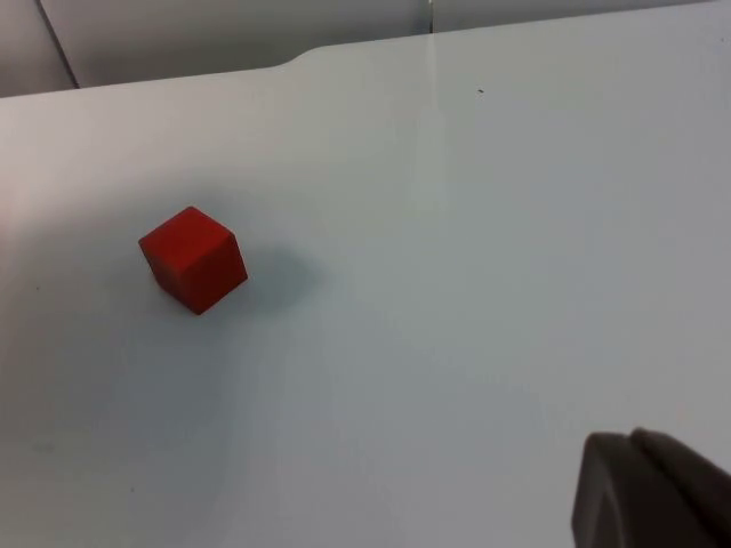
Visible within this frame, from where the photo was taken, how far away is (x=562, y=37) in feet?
2.382

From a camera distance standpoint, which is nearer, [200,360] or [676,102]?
[200,360]

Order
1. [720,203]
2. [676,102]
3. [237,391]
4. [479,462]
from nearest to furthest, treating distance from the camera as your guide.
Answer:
[479,462]
[237,391]
[720,203]
[676,102]

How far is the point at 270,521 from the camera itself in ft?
1.345

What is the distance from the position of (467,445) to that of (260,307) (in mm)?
186

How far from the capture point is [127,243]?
0.574m

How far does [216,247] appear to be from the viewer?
19.43 inches

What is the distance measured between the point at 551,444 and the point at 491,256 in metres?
0.162

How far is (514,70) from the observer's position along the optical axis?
694mm

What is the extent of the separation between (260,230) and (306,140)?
4.74 inches

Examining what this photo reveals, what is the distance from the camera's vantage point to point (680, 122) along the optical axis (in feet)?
2.032

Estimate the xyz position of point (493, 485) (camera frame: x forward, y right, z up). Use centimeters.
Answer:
(41.3, 7.7, -11.3)

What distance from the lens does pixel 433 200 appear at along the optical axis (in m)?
0.580

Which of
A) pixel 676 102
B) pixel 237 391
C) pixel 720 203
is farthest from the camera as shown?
pixel 676 102

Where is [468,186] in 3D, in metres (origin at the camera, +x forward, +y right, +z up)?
(0.588, 0.088, 0.091)

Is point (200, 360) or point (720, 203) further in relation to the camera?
point (720, 203)

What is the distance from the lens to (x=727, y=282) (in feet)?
1.634

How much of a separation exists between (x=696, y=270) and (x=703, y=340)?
0.213ft

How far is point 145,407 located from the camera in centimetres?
46.8

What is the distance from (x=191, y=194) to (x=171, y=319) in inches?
5.51

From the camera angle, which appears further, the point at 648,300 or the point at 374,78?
the point at 374,78

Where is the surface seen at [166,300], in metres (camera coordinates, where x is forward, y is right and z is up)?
(0.530, -0.150, -0.005)

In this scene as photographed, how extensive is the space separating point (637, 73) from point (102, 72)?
1.895 ft
